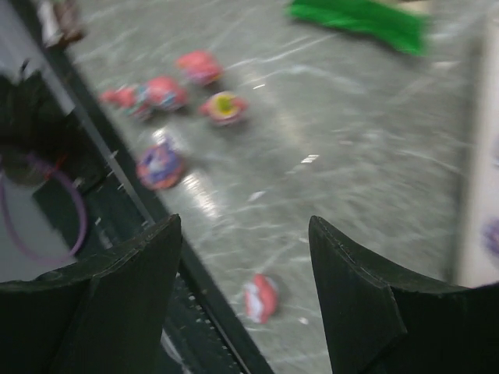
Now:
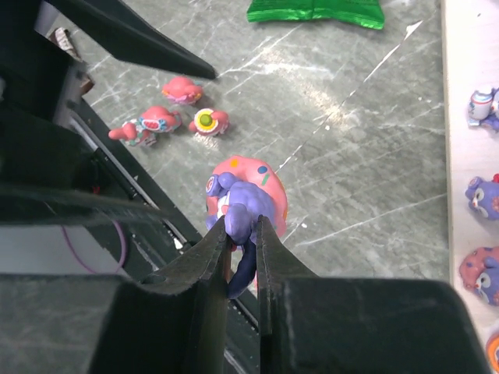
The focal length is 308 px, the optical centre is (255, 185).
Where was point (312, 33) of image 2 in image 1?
[347, 43]
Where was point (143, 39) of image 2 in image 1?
moved
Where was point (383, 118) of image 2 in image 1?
[403, 144]
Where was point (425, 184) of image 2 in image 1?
[433, 218]
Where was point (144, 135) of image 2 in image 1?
[142, 106]
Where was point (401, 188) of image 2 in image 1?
[410, 218]
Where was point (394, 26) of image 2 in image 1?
[429, 58]
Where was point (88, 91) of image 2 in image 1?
[78, 40]
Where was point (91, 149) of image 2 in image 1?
[64, 110]
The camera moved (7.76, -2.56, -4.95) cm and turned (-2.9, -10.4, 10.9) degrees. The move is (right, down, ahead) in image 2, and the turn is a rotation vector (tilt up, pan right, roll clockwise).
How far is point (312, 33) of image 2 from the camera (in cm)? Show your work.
Match in image 1: (347, 43)
Lens distortion: small
Without the rotation = (347, 43) rotated by (2.9, 10.4, -10.9) degrees = (381, -9)
Disparity in x = 381 - 312 = 69 px
Pixels from centre = 381 - 255 = 126 px
Depth = (focal length * move right - pixels from centre * move ahead) / disparity = (308 * 7.76 - 126 * (-4.95)) / 69 = (2390.08 - (-623.7)) / 69 = 3013.78 / 69 = 43.7 cm
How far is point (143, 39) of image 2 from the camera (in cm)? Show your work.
Match in image 1: it moved, so can't triangulate
Depth by eye: about 16.0 cm
